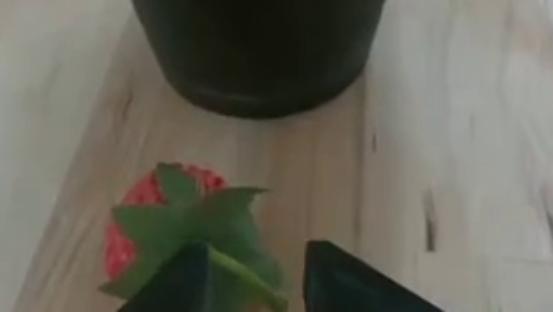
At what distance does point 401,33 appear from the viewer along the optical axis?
196 mm

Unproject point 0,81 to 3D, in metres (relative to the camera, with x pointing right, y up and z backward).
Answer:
(-0.087, 0.024, -0.189)

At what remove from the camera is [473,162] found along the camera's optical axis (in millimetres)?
163

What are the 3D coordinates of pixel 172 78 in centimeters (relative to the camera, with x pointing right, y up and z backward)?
(-3.0, 2.2, -17.7)

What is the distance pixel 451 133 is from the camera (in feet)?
0.56

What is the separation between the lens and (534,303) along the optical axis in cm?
13.8

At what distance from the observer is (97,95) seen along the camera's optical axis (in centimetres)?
18.4

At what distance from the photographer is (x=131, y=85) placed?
0.609ft

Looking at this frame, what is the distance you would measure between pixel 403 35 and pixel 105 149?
0.10m

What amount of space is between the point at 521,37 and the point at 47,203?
5.62 inches

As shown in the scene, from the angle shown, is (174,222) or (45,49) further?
(45,49)

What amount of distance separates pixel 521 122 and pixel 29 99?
139mm

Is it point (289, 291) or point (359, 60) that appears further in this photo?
point (359, 60)

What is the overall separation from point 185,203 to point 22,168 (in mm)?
70

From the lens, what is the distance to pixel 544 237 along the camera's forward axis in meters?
0.15

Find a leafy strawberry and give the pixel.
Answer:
(182, 235)

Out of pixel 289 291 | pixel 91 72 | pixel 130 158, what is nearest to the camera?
pixel 289 291

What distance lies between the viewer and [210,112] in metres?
0.18
